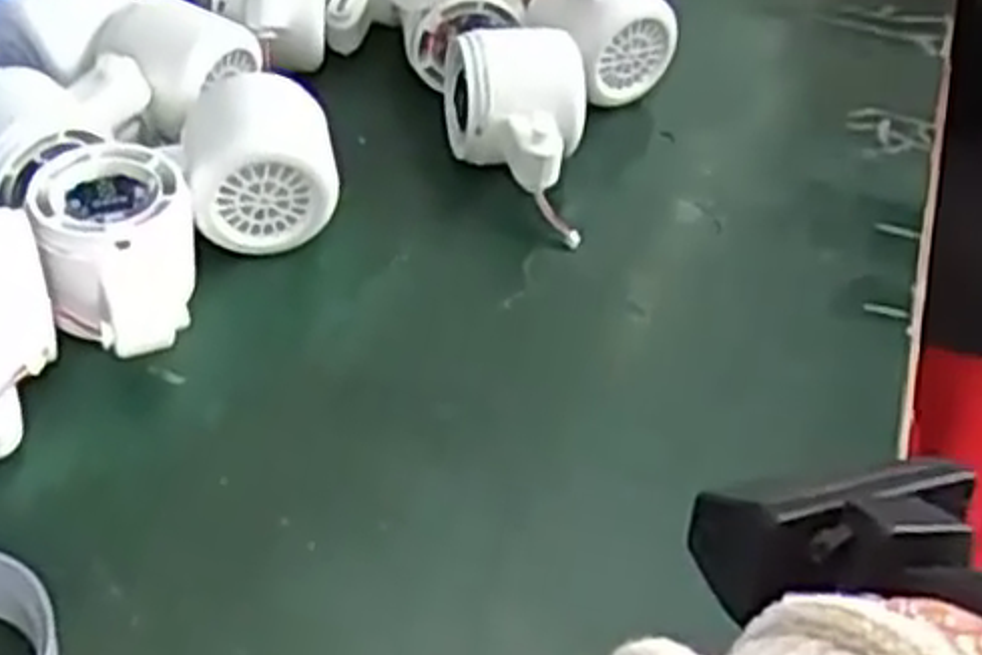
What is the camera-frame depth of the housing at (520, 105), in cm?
53.7
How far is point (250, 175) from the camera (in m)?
0.48
